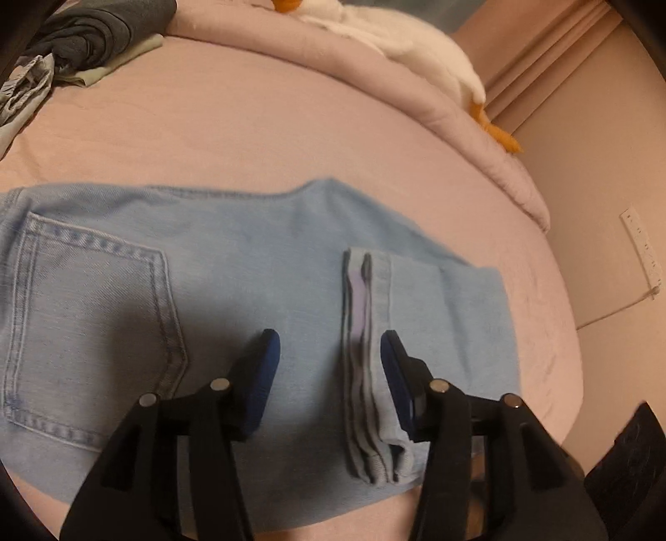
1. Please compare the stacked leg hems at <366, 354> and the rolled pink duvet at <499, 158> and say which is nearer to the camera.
The stacked leg hems
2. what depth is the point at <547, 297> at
Approximately 40.7 centimetres
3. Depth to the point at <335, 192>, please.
Approximately 18.8 centimetres
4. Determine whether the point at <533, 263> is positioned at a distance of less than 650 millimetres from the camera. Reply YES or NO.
YES
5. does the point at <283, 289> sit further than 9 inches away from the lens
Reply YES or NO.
NO
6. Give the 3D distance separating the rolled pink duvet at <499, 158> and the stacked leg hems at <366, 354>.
Approximately 65.0 centimetres
